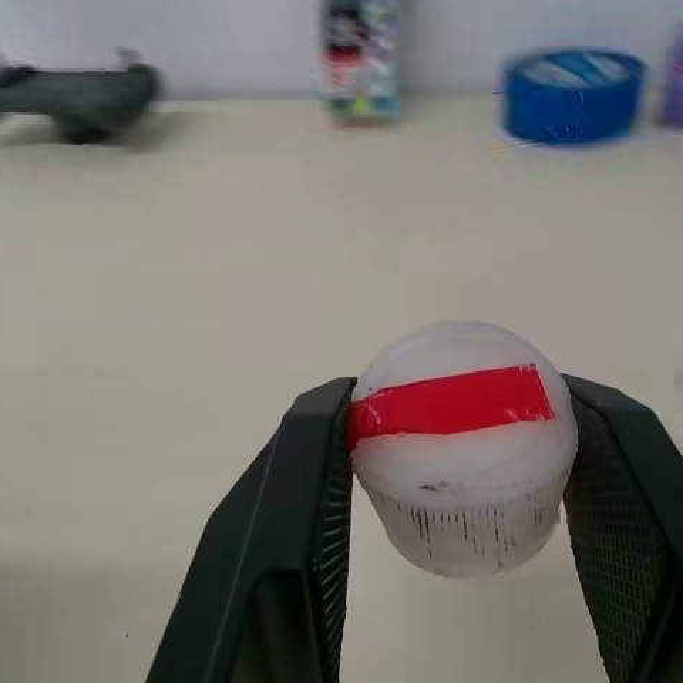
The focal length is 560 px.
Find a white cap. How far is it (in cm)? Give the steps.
Pixel: (461, 443)
Edges: (350, 449), (576, 449)
Size in the image = 576 − 350 = 226 px
Real size ≈ 3.2 cm
Depth = focal length × real size / size in the image = 560 × 3.2 / 226 = 7.9 cm
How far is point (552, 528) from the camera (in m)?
0.09
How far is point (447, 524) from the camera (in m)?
0.08
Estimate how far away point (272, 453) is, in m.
0.07
